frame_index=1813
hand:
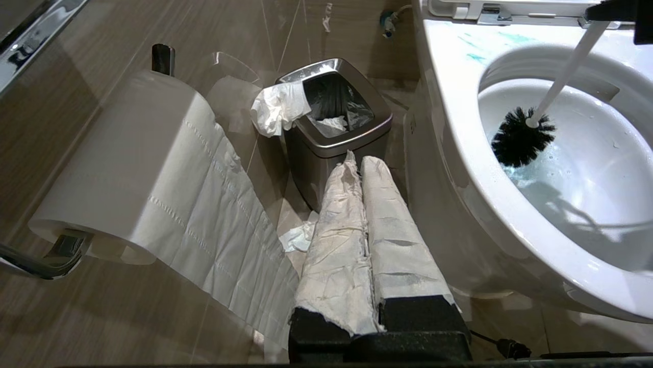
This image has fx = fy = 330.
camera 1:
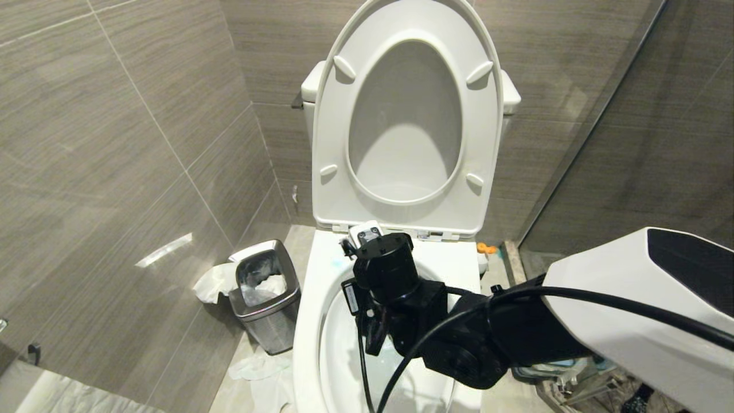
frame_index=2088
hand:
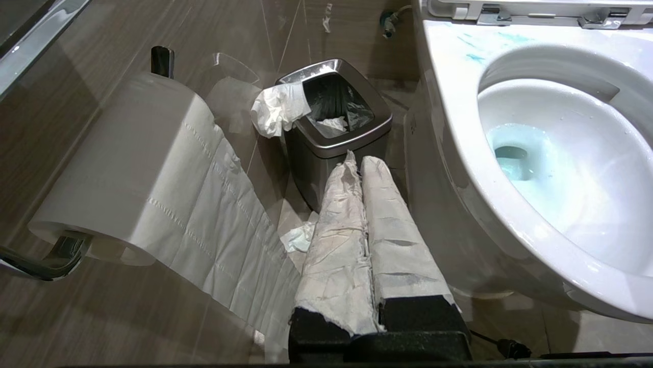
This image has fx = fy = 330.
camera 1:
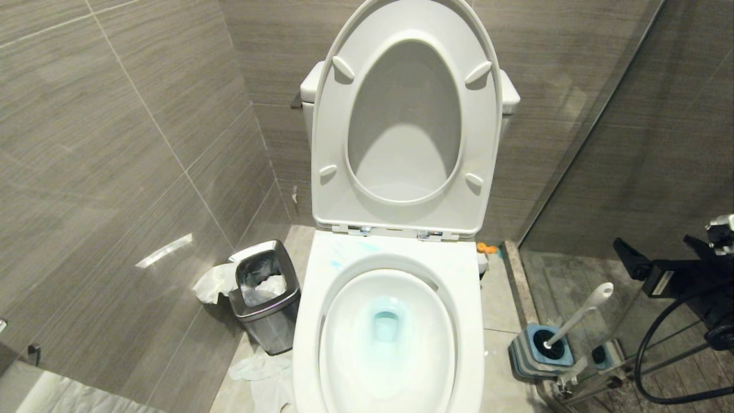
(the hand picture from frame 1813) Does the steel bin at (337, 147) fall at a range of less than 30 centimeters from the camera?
Nope.
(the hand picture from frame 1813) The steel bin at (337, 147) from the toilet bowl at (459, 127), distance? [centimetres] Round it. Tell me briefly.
Roughly 22 centimeters in a straight line.
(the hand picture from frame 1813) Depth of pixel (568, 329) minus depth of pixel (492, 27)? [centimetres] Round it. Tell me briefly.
Roughly 16 centimeters farther from the camera.
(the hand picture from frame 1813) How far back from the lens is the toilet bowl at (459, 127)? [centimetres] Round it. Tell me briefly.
The toilet bowl at (459, 127) sits about 45 centimeters away.
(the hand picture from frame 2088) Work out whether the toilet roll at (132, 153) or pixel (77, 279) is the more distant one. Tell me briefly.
Pixel (77, 279) is farther.
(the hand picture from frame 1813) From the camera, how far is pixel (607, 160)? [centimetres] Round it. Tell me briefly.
55 centimeters from the camera.
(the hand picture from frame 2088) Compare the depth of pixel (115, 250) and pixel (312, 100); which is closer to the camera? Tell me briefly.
Pixel (115, 250) is closer.
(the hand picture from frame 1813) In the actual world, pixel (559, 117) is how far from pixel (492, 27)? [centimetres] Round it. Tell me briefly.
approx 21 centimeters
